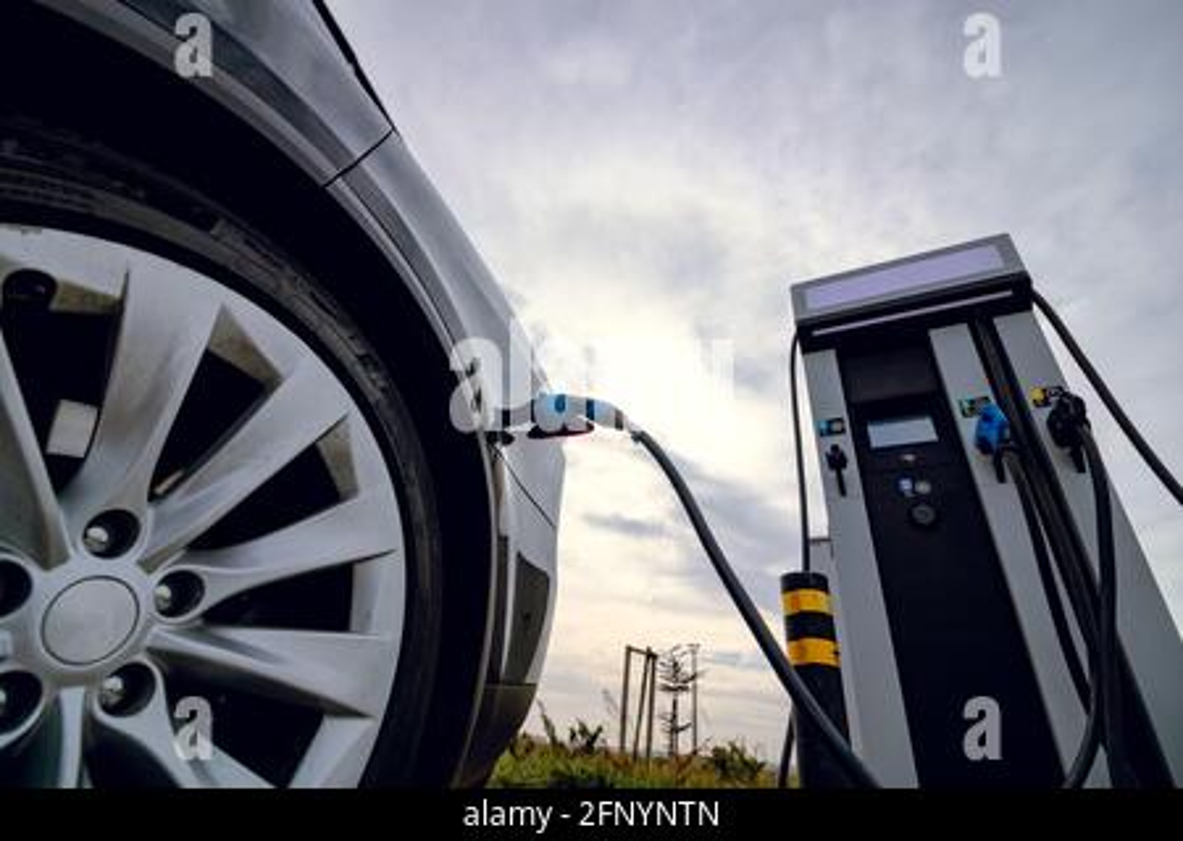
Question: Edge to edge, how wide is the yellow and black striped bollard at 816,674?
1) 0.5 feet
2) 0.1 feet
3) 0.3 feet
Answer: 1

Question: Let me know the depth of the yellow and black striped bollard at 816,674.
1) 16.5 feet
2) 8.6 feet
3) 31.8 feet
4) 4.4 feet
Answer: 2

